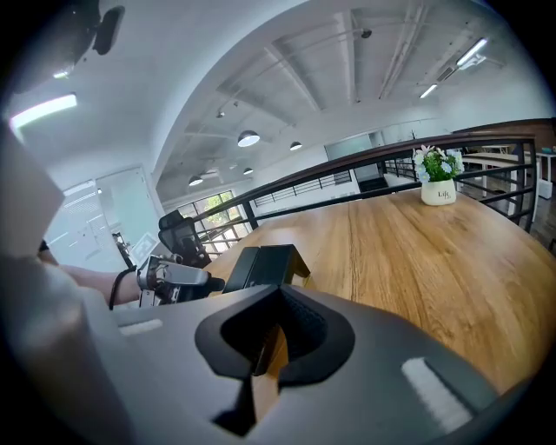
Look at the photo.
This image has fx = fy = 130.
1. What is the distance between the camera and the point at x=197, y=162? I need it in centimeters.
Its depth is about 455.4 centimeters.
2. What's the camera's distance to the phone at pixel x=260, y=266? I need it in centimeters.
Roughly 21.4 centimeters from the viewpoint.
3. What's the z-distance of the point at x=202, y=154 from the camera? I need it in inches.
Around 171.2 inches.
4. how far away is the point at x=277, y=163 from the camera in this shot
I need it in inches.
Looks like 249.7 inches.
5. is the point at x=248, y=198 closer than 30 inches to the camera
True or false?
False
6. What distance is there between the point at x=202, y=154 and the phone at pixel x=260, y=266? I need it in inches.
Somewhere around 226.0 inches.
